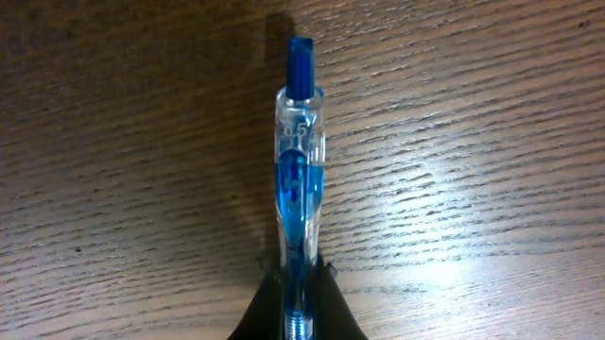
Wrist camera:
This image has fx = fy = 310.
1. In this picture, how far from the camera is the point at (370,282), in inches?
about 4.0 inches
2. distance camera the point at (226,16)
Measure in inches.
about 2.5 inches
3. The point at (104,293) and the point at (18,22): which is further from the camera?
the point at (104,293)
4. What's the depth of the point at (289,150) in this frame, in inches?
about 2.8 inches
5. Checking: how far is the point at (552,162) from my camera right now, in inches?
about 3.4 inches
6. What distance is the point at (284,141) from the camera at, in inches?
about 2.8 inches
